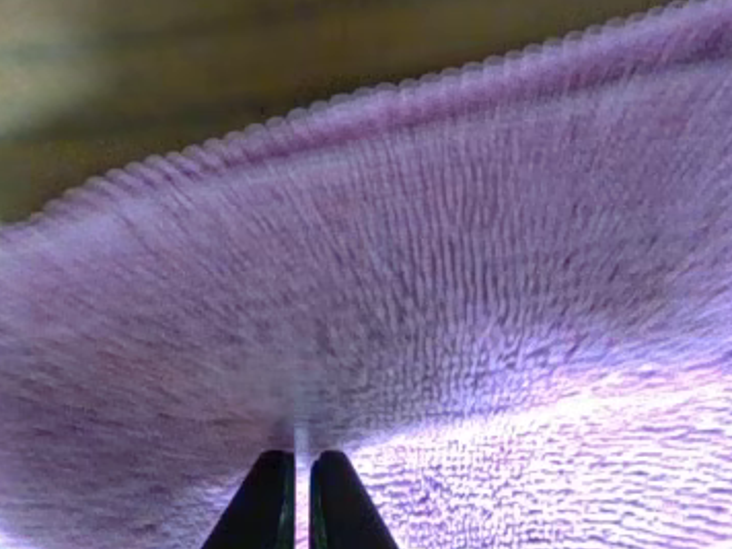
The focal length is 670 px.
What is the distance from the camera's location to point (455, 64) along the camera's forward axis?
0.09 metres

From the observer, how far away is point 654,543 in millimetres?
123

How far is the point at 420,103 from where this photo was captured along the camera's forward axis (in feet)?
0.29

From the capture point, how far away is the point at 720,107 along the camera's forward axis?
91 millimetres

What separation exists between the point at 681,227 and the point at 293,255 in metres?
0.05

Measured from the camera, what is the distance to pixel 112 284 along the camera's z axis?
89 millimetres

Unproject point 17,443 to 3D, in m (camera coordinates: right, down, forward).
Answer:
(-0.052, 0.025, 0.095)

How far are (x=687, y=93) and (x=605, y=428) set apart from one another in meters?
0.05

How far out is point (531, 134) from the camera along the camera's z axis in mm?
90

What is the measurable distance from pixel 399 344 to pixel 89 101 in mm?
56

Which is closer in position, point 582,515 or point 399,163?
point 399,163

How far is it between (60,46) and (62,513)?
7.1 centimetres

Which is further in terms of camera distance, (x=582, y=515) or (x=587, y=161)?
(x=582, y=515)

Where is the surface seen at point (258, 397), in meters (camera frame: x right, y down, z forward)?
(-0.016, 0.018, 0.099)

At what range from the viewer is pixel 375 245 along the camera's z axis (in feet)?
0.30

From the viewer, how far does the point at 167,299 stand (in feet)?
0.30

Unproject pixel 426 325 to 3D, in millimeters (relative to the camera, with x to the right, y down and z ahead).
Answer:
(8, 7, 97)

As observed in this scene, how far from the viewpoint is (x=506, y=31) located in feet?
0.30

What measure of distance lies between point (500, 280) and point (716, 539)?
0.223ft

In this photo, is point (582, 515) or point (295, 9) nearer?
point (295, 9)

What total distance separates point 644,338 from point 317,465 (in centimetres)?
5.2
